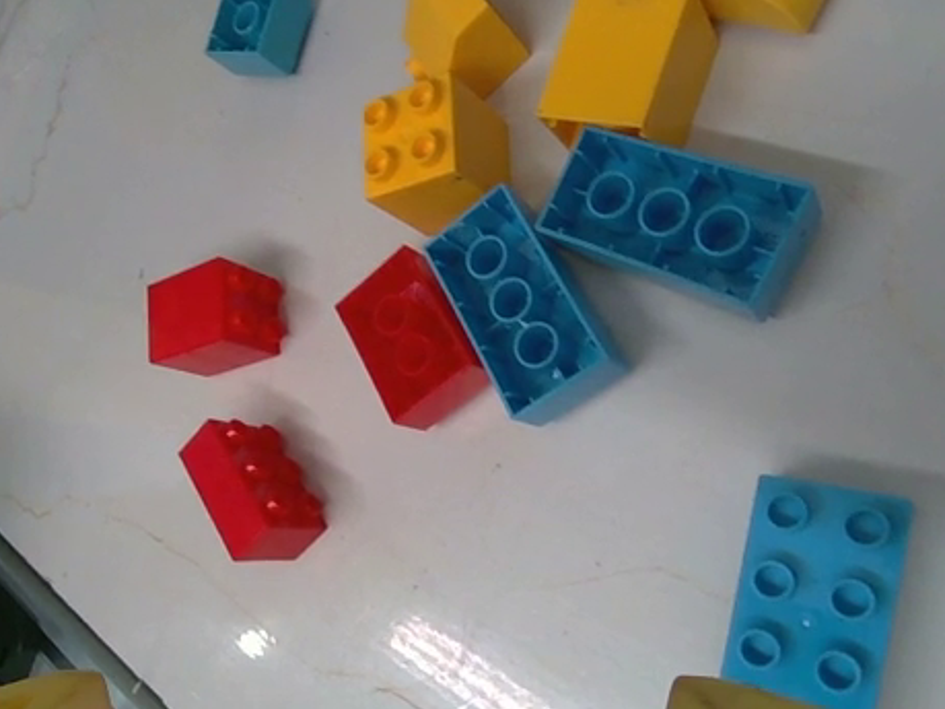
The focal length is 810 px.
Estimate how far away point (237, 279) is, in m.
0.29
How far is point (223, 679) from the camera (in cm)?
30.6
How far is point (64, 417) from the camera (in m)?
0.38
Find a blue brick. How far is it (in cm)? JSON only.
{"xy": [707, 227], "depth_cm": 20.5}
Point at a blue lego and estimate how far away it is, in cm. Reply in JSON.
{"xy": [826, 547], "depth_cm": 18.1}
